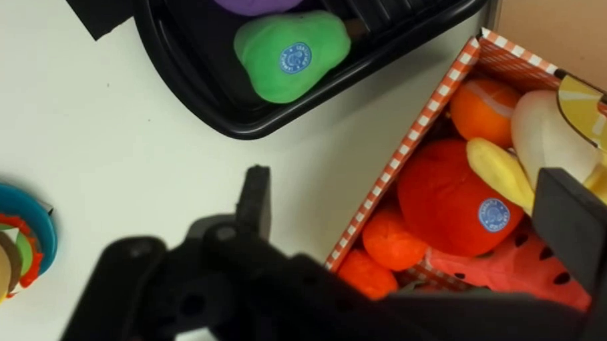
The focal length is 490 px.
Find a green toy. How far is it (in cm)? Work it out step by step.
Pixel: (293, 47)
Edge pixels: (248, 73), (343, 24)
Span in the image = sqrt((343 - 248)**2 + (73 - 24)**2) = 107 px
Actual span ~ 7.4 cm
Depth = focal length * actual span / span in the image = 490 * 7.4 / 107 = 33.9 cm
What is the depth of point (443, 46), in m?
0.38
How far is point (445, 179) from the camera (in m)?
0.32
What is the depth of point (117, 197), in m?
0.43
